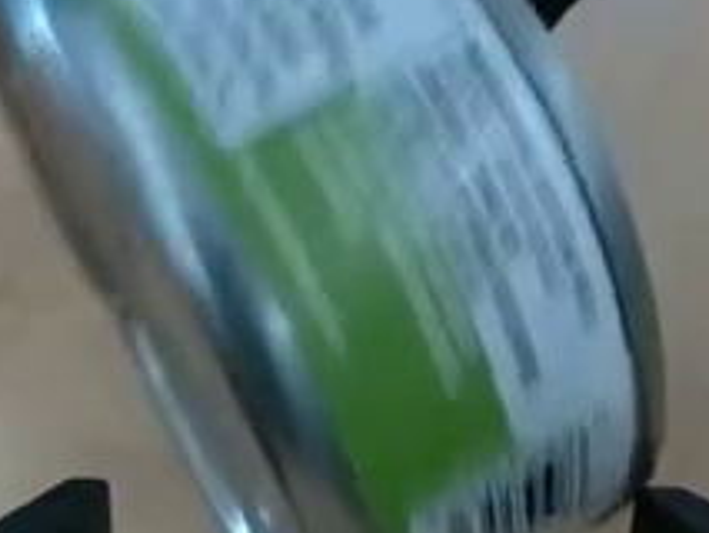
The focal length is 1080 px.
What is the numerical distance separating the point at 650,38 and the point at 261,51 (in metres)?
0.14

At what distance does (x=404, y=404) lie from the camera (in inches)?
3.30

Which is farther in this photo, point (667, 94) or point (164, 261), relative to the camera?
point (667, 94)

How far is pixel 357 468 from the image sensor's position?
3.26 inches

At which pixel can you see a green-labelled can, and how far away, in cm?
(341, 304), 8.2 cm

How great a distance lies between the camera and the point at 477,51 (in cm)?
8.9

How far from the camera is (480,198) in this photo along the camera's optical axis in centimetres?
8.6

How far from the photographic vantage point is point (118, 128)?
0.278ft

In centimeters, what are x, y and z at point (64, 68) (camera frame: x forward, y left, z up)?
(8.8, 2.4, 1.6)

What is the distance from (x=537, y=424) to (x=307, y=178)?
0.03m

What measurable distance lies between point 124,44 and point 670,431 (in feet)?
0.32

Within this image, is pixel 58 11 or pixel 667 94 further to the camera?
pixel 667 94

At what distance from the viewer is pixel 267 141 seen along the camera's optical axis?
8.4 centimetres

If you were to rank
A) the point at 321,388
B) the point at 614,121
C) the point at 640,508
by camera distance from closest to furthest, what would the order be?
the point at 321,388 → the point at 640,508 → the point at 614,121

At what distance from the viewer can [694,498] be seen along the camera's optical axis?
0.10 meters

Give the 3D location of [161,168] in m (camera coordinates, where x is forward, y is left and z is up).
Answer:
(0.083, 0.015, 0.008)

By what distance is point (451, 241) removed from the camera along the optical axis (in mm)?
85

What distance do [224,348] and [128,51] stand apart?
0.99 inches
